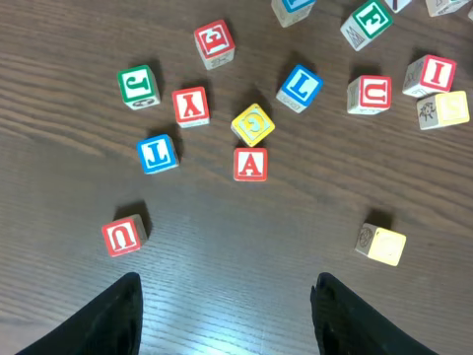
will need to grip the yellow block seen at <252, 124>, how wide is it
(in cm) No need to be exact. 3 cm
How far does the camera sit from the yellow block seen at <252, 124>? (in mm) 297 mm
